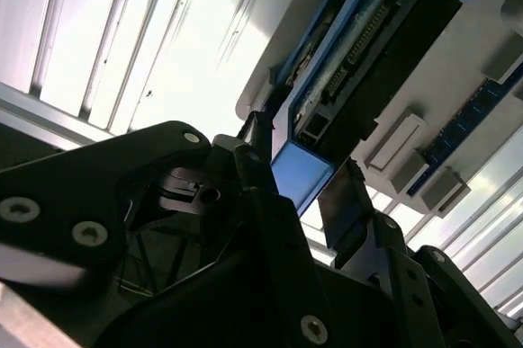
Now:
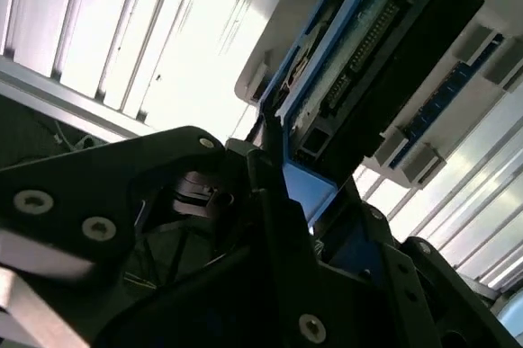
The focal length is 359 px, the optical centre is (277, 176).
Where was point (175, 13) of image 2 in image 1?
[167, 23]
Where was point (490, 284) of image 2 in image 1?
[509, 313]
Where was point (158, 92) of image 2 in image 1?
[150, 109]
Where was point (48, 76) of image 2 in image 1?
[26, 92]
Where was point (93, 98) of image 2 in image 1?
[76, 116]
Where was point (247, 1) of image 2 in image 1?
[247, 10]
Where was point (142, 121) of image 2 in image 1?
hidden
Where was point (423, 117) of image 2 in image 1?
[446, 140]
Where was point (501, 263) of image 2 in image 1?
out of view
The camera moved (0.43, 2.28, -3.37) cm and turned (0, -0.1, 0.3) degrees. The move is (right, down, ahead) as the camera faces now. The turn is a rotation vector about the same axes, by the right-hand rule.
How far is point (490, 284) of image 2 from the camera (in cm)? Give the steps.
Same point in image 1: (509, 313)
Lens distortion: small
Without the rotation = (509, 313) rotated by (0, 0.1, -0.3) degrees = (511, 312)
Parallax in y = 312 - 284 = 28 px
Pixels from centre = 312 - 176 = 136 px
Depth = (focal length × move down - pixels from centre × move ahead) / parallax = (359 × 2.28 - 136 × (-3.37)) / 28 = (818.52 - (-458.32)) / 28 = 1276.84 / 28 = 45.6 cm
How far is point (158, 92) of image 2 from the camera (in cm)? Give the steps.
Same point in image 1: (150, 109)
Lens distortion: small
Without the rotation = (150, 109) rotated by (0, 0.1, -0.3) degrees = (150, 110)
Parallax in y = 110 - 92 = 18 px
Pixels from centre = 110 - 176 = -66 px
Depth = (focal length × move down - pixels from centre × move ahead) / parallax = (359 × 2.28 - (-66) × (-3.37)) / 18 = (818.52 - 222.42) / 18 = 596.1 / 18 = 33.1 cm
